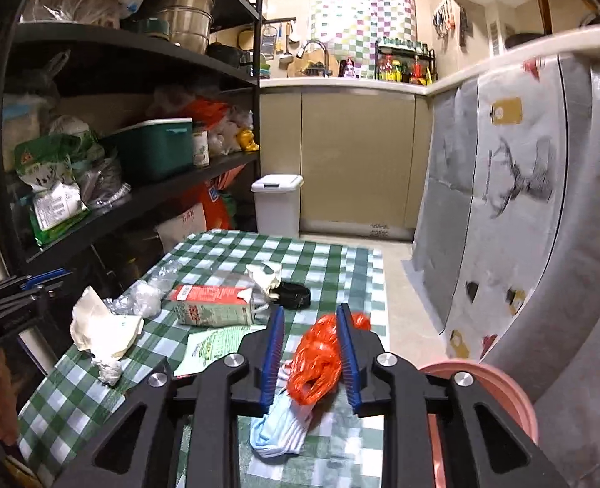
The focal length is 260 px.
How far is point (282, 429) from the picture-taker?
0.192 meters

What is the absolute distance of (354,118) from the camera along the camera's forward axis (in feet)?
3.550

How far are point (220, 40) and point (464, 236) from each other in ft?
5.672

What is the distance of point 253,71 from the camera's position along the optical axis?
3.297 ft

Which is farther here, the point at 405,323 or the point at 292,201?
the point at 292,201

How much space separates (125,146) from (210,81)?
54.3 cm

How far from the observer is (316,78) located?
1013 mm

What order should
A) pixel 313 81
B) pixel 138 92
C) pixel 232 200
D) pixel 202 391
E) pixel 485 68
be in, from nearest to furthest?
pixel 202 391
pixel 485 68
pixel 138 92
pixel 313 81
pixel 232 200

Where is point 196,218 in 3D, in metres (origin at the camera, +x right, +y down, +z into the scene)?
(-0.344, -0.086, 0.802)

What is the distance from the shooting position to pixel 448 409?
58mm

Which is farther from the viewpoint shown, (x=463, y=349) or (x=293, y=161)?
(x=293, y=161)

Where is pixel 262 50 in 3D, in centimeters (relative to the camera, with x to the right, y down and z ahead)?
(-28.2, -138.2, 143.1)

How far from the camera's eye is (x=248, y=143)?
1.149 metres

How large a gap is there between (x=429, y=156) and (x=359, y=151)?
0.338 meters

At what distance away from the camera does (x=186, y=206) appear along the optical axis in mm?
800

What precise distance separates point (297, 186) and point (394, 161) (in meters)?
0.492

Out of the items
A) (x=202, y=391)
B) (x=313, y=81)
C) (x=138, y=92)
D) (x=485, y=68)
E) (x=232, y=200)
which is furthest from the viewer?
(x=232, y=200)

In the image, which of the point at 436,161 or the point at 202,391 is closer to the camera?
the point at 202,391

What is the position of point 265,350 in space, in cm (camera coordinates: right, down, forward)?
(-1.3, 3.9, 8.8)

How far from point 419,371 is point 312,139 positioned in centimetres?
122.4

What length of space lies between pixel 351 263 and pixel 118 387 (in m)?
0.470

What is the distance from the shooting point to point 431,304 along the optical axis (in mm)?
831

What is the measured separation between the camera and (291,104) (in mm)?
1101
